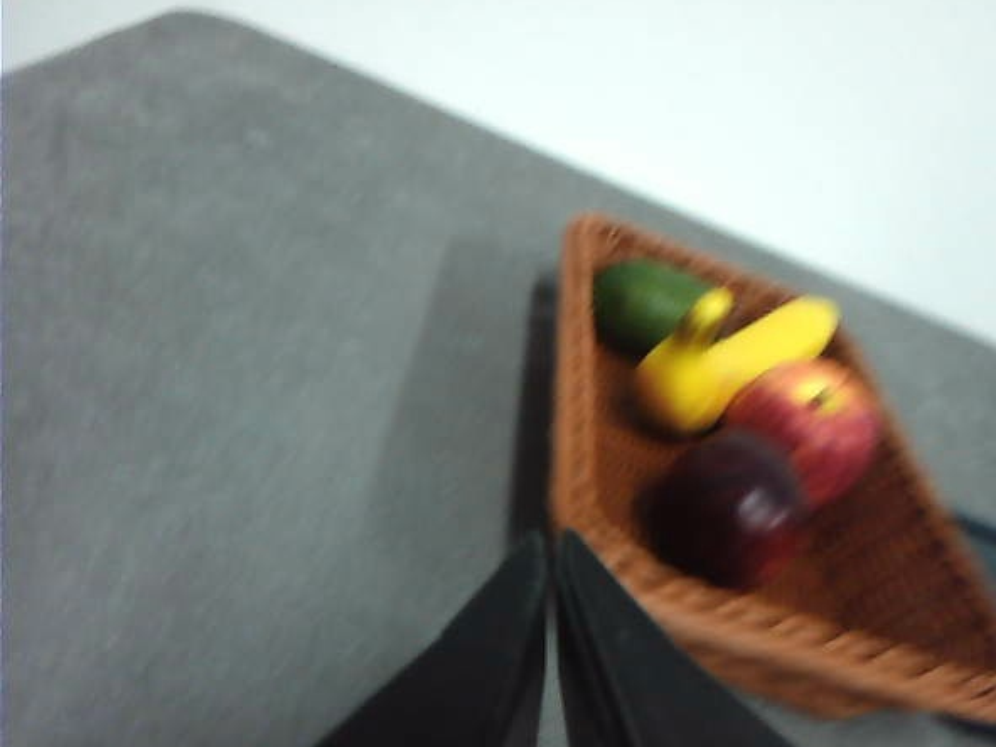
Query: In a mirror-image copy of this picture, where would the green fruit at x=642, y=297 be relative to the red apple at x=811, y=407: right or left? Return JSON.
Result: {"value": "right"}
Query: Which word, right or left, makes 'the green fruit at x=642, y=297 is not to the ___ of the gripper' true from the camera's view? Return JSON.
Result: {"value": "left"}
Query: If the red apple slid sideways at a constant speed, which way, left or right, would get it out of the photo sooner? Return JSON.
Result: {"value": "right"}
